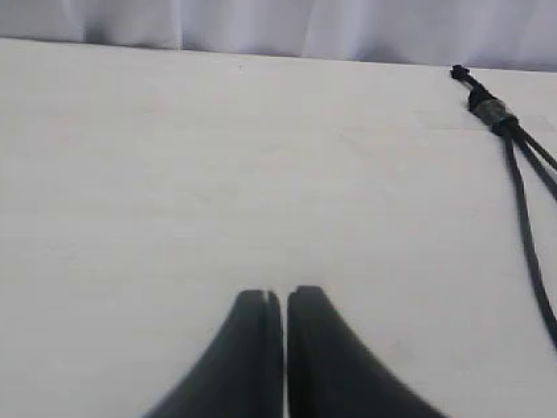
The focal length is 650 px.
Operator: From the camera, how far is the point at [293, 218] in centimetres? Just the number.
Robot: 48.9
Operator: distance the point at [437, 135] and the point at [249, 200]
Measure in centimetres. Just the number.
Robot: 21.8
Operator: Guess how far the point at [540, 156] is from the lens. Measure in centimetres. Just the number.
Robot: 61.2
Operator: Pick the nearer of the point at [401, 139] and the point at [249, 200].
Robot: point at [249, 200]
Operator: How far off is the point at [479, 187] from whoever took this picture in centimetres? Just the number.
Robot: 55.8
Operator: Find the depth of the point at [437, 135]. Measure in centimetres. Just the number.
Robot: 61.6
